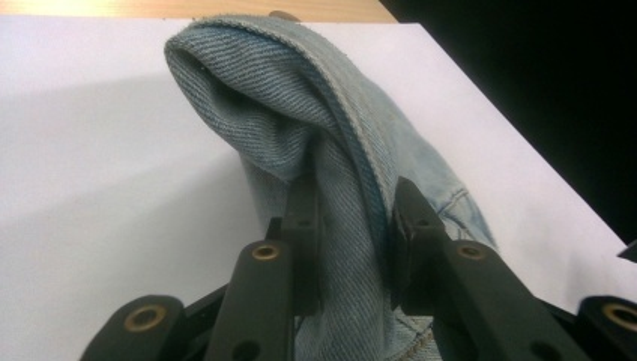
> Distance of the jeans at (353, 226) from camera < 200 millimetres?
yep
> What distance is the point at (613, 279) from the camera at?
approx. 367 millimetres
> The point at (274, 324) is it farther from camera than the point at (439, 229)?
nope
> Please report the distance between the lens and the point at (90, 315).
approx. 125 millimetres
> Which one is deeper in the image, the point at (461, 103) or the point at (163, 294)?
the point at (461, 103)
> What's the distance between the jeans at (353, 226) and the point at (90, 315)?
approx. 112 millimetres
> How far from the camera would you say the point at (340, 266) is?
approx. 85 millimetres
